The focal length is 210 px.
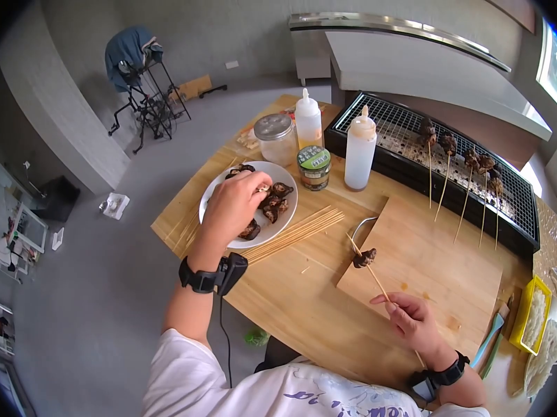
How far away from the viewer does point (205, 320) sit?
288 mm

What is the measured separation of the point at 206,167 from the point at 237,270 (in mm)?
338

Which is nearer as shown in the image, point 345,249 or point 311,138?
point 345,249

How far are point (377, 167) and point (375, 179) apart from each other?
3.9cm

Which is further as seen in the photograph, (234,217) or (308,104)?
(308,104)

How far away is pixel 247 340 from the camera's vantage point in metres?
0.739

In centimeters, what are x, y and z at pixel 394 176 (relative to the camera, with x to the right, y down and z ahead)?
(25.5, -7.3, 41.7)

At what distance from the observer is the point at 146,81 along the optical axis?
1.729m

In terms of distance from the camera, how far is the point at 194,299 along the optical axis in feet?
0.845

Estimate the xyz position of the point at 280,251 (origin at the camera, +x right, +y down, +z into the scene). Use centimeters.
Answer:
(0.3, 7.7, 37.5)

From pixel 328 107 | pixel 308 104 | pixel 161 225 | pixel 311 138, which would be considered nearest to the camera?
pixel 308 104

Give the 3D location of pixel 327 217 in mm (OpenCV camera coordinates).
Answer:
(91, 17, 395)

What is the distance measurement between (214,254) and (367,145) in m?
0.287

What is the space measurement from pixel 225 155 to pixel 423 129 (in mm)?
489

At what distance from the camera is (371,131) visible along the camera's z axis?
29.3cm

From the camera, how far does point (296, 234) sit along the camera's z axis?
0.389 m

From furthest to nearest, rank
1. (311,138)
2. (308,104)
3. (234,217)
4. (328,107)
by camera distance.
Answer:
(328,107)
(311,138)
(308,104)
(234,217)

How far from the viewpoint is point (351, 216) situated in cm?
38.9

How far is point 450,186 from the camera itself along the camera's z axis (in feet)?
1.075

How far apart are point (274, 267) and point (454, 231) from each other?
0.358 m

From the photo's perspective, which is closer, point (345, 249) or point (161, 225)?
point (345, 249)

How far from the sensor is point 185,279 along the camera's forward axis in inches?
9.52

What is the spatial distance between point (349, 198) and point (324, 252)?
4.96 inches
